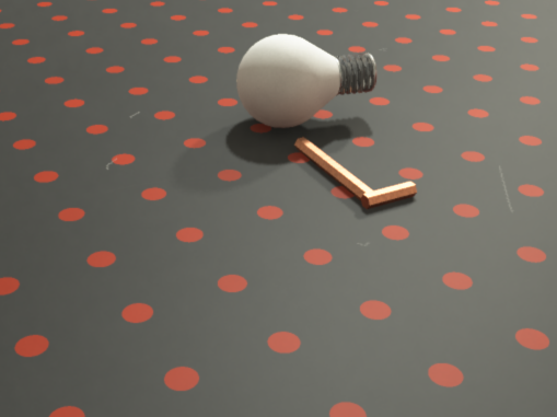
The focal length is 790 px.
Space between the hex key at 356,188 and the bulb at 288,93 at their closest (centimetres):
0.9
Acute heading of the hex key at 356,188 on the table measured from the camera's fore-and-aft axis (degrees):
30
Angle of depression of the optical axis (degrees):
31
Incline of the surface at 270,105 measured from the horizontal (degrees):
80
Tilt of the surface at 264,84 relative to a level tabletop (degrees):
74
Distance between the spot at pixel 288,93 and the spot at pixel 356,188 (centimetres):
5.3
